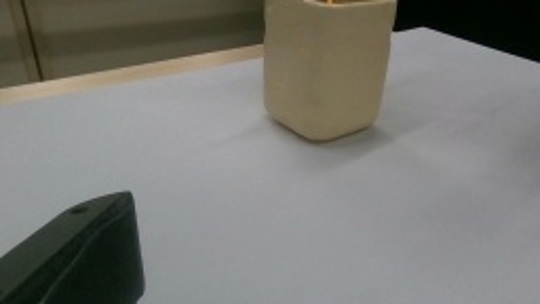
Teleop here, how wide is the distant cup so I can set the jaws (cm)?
Approximately 9.9 centimeters.

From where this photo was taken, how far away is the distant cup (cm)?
32.8 centimeters.

